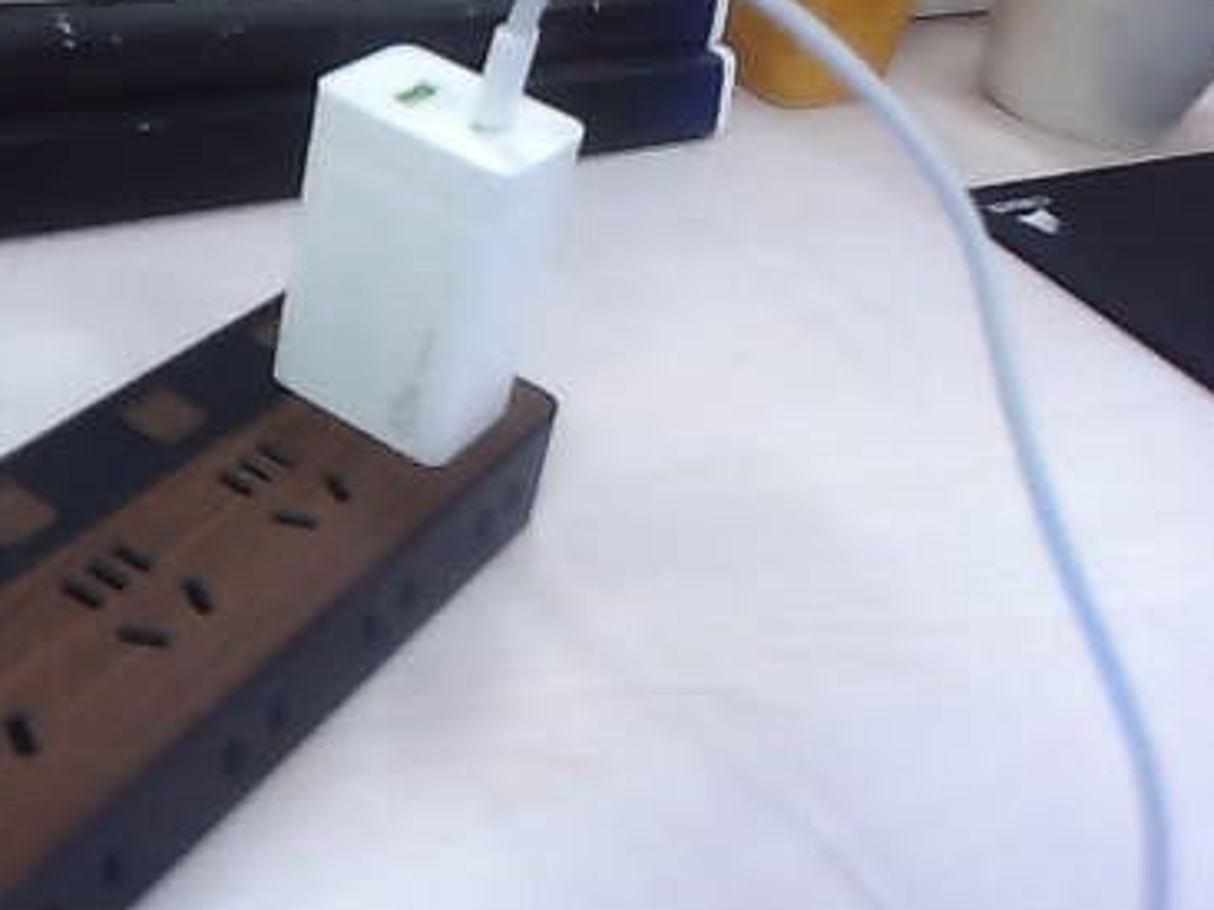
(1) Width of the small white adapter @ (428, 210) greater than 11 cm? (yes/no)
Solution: No.
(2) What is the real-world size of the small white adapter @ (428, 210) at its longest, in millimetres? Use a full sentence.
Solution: The length of the small white adapter @ (428, 210) is about 71 mm.
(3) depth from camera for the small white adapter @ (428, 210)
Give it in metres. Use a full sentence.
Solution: The small white adapter @ (428, 210) has a depth from the camera of 0.271 m.
